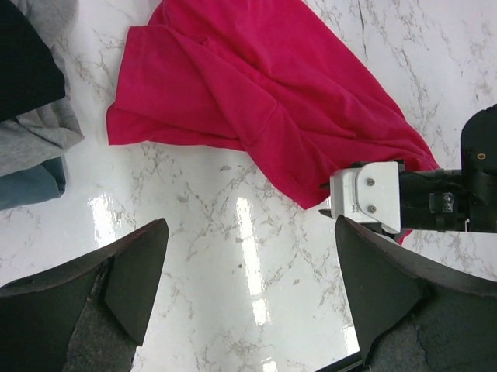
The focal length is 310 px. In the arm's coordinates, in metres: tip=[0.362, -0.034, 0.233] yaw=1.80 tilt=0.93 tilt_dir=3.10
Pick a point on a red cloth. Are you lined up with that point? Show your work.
Red cloth: pixel (252, 77)
Spot straight below the gripper: (188, 204)
Offset right in the picture ~ 0.072 m
Offset up in the picture ~ 0.151 m
Picture right, in the arm's axes = (cos(yaw), sin(yaw)) = (cos(1.80), sin(1.80)) = (-0.227, 0.974)
Picture up, in the arm's axes = (-sin(yaw), cos(yaw)) = (-0.974, -0.227)
Move = offset right * picture right + offset up * picture up = 0.072 * (-0.227, 0.974) + 0.151 * (-0.974, -0.227) = (-0.163, 0.036) m
Target = tip + move = (0.362, -0.034) + (-0.163, 0.036) = (0.199, 0.002) m
Distance to move = sqrt((-0.163)**2 + 0.036**2) = 0.167 m
Lined up (within 0.02 m)? 0.167 >= 0.02, so no
